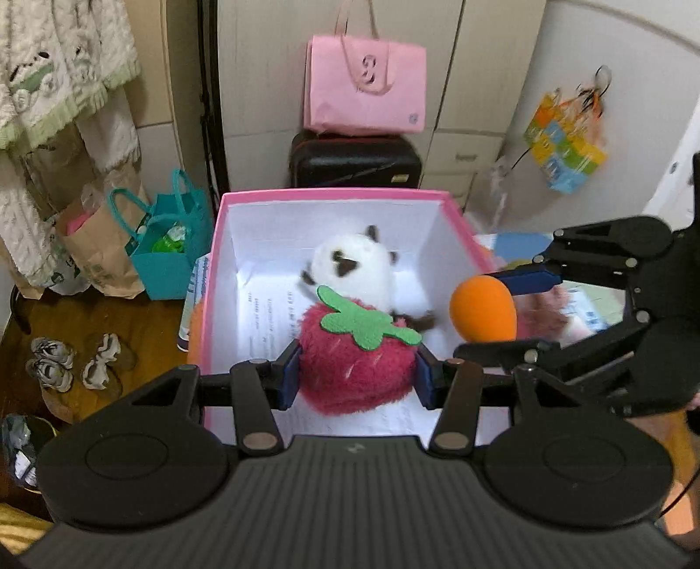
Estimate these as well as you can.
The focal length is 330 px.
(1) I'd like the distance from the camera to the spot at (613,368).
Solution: Approximately 10.4 centimeters
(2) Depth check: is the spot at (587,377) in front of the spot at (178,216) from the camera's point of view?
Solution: Yep
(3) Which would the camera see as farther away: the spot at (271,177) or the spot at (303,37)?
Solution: The spot at (271,177)
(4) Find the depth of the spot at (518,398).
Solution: Approximately 7.7 centimeters
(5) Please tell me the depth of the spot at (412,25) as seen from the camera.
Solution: Approximately 72.5 centimeters
